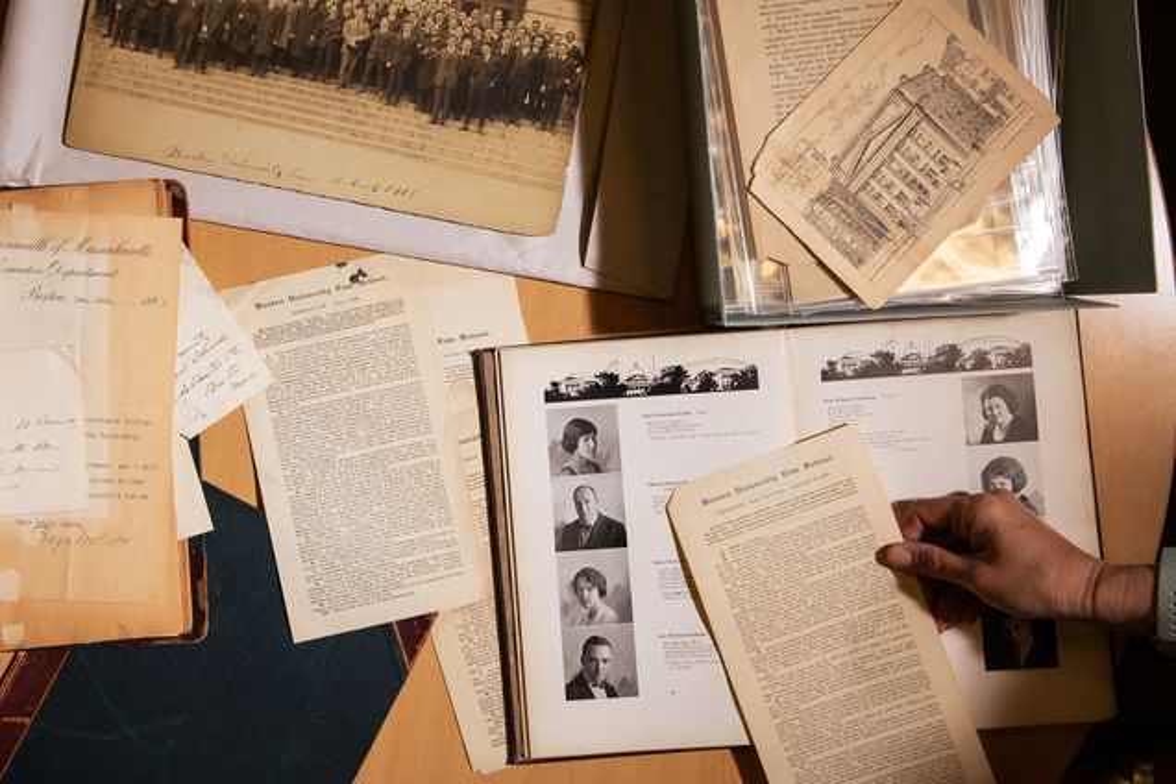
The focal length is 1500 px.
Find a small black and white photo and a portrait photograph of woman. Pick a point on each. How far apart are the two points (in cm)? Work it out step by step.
Small black and white photo: pixel (594, 588), depth ≈ 100.5 cm
Portrait photograph of woman: pixel (583, 441), depth ≈ 100.6 cm
Gap across the image ≈ 10.0 cm
Depth gap = 100.6 - 100.5 = 0.1 cm
Total distance = √(gap across the image² + depth gap²) = √(10.0² + 0.1²) = 10.0 cm
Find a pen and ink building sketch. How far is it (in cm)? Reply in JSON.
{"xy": [912, 156], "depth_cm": 92.3}
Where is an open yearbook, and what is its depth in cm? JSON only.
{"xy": [733, 413], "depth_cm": 100.3}
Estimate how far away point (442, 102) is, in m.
1.000
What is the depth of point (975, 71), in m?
0.921
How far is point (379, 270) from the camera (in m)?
1.018
